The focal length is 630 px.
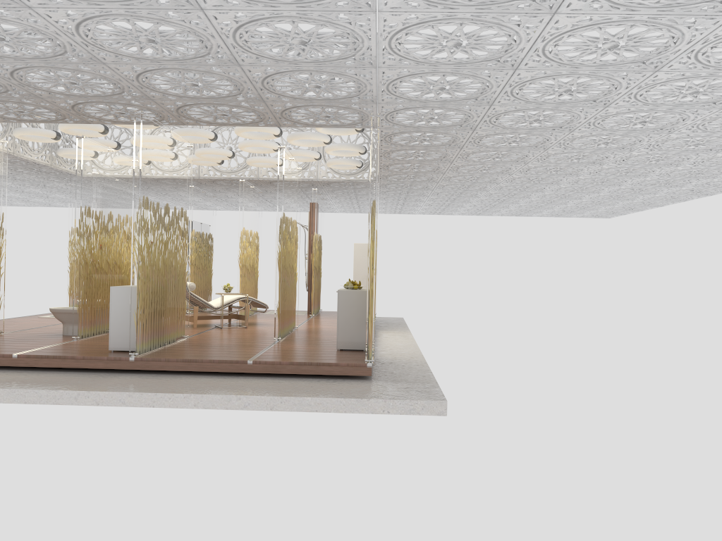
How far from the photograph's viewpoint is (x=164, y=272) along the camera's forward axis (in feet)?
24.3

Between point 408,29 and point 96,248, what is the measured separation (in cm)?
557

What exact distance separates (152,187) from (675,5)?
528 centimetres

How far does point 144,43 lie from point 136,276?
258 centimetres

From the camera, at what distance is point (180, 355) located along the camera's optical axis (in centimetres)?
681

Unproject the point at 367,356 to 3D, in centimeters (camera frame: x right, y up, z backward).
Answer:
(7, -96, -696)

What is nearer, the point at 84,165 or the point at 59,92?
the point at 59,92

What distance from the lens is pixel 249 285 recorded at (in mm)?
12358

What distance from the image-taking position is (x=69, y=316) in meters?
8.42

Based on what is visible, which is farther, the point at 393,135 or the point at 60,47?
the point at 393,135

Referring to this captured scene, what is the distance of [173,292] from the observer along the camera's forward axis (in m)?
7.75

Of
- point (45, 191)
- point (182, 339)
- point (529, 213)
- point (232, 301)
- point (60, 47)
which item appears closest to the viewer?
point (60, 47)

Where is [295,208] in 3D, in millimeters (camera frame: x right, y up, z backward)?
(-995, 932, -9441)

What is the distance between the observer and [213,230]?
561 inches

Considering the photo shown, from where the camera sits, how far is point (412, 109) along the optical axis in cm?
703

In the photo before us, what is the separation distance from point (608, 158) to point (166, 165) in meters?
6.56

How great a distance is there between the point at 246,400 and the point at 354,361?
1442 millimetres

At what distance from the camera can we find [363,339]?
24.6 feet

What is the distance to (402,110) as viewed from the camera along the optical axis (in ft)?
23.2

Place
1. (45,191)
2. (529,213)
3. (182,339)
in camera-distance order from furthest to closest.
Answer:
1. (529,213)
2. (45,191)
3. (182,339)

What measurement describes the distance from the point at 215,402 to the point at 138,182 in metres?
2.65

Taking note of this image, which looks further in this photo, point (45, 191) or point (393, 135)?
point (45, 191)

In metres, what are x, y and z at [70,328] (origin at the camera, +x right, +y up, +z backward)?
(-3.93, -0.79, -8.46)
